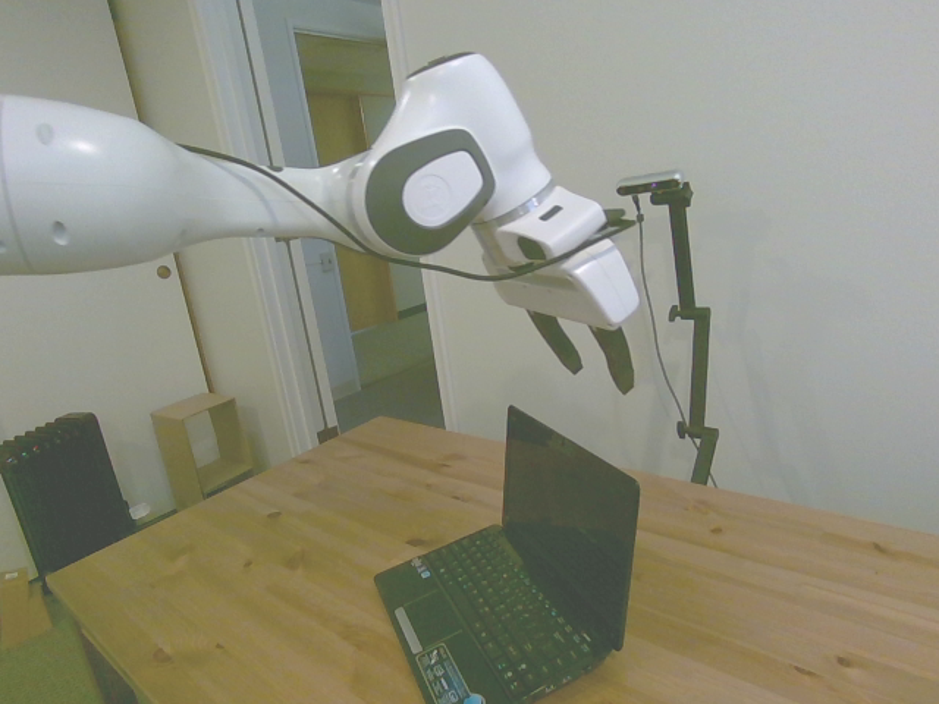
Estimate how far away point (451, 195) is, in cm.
44.9
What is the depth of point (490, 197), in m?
0.476
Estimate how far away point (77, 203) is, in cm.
34.0
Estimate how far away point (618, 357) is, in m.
0.558
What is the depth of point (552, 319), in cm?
63.0
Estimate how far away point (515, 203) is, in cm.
49.4
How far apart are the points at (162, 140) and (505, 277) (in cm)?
33.8
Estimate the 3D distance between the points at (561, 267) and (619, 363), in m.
0.132
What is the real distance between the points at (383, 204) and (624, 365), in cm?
28.2
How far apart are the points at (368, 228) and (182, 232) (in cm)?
13.4
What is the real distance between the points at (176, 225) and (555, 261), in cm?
28.9
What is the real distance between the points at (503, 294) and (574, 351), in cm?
10.2
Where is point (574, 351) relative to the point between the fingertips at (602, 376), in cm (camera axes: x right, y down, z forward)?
-2.5, -2.7, 2.8
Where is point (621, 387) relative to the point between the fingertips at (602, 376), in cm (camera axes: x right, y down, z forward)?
0.8, 1.0, -4.7
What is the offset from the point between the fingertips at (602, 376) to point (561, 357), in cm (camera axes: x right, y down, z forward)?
-4.0, -2.0, 2.6
